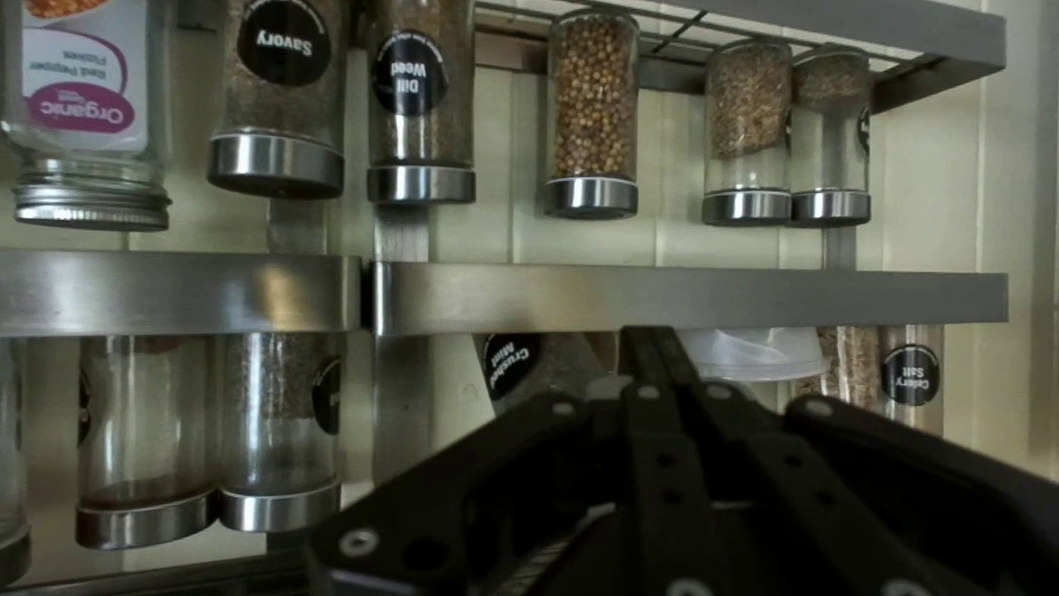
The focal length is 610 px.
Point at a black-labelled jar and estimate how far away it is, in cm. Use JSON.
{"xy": [420, 30], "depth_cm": 22.5}
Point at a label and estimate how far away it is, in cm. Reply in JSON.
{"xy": [409, 77], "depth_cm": 22.7}
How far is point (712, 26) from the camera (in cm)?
28.6
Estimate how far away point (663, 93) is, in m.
0.330
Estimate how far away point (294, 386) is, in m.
0.226
